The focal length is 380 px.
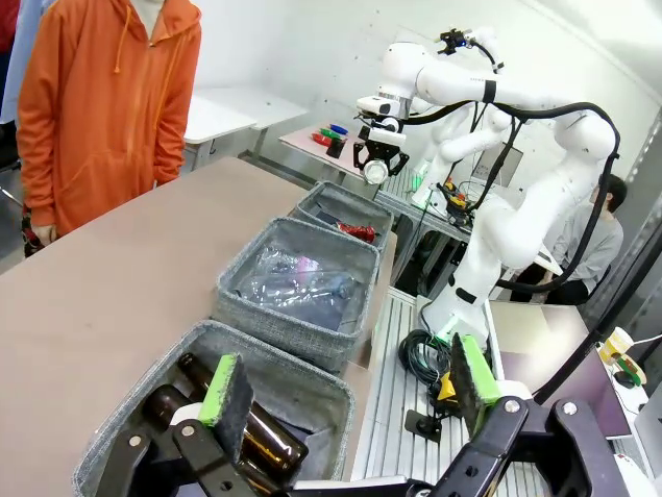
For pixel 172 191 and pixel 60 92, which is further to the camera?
pixel 172 191

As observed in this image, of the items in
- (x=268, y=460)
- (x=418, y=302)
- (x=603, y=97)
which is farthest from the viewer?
(x=603, y=97)

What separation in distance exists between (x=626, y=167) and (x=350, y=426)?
3.253 m

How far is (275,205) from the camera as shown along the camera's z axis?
3.240ft

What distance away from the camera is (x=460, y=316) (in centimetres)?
94.4

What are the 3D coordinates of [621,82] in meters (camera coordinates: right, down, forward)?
(2.290, -1.320, 2.129)

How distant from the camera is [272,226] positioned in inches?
28.48

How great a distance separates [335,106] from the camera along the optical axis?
2.980 m

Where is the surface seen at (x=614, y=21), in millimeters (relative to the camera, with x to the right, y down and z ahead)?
(2170, -1757, 1900)

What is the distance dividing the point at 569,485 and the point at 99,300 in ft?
1.929

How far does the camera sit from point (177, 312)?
0.546m

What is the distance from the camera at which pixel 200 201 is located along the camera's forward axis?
2.808 ft

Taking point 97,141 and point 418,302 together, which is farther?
point 418,302

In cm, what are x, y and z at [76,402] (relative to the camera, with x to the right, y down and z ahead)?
(-30.0, 18.1, 34.7)

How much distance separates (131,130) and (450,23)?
2.627 metres

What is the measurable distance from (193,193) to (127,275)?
1.193 ft

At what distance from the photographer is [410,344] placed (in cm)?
90.2

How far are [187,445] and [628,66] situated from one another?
3.418 meters

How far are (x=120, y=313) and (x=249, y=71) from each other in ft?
8.671

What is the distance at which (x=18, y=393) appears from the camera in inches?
12.19

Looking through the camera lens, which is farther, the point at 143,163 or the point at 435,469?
the point at 143,163

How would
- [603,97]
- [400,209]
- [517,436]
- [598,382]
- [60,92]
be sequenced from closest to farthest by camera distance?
[517,436], [60,92], [598,382], [400,209], [603,97]

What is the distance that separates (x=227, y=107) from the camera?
1860 millimetres
